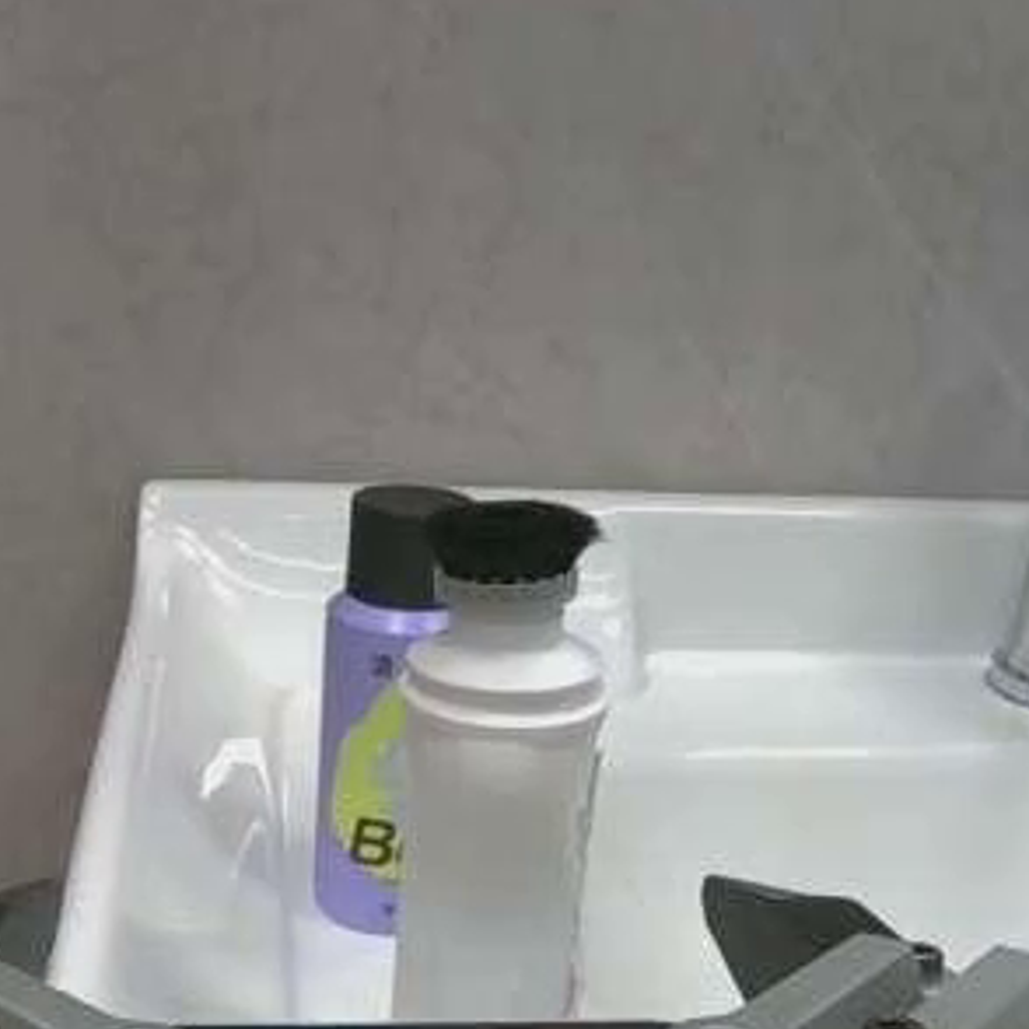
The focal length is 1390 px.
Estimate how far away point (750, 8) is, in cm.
55.5
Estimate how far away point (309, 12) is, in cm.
54.9
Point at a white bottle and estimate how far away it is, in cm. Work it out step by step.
Location: (505, 694)
Endpoints: (404, 759), (597, 765)
Size in the image = sqrt((597 - 404)^2 + (765 - 759)^2) = 193 px
Real size: about 3.5 cm
Distance = focal length * real size / size in the image = 1390 * 3.5 / 193 = 25.2 cm
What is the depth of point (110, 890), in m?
0.327
